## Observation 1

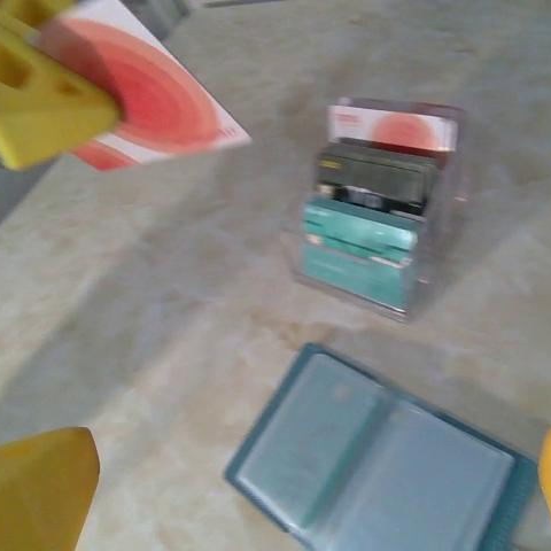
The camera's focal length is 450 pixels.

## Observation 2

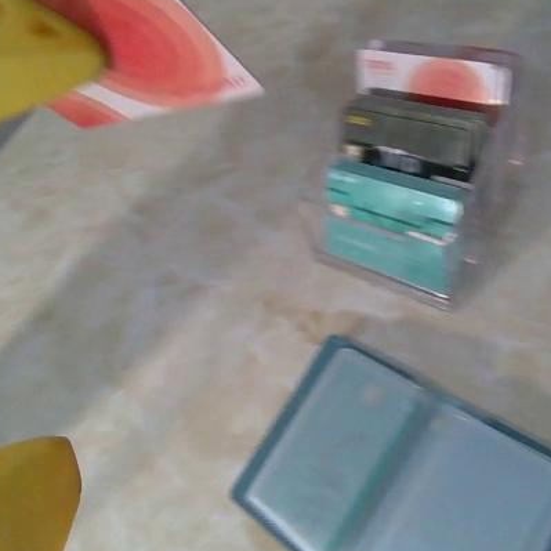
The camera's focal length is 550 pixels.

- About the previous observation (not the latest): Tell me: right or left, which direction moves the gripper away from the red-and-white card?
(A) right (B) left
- A
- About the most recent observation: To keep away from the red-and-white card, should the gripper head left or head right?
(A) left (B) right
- B
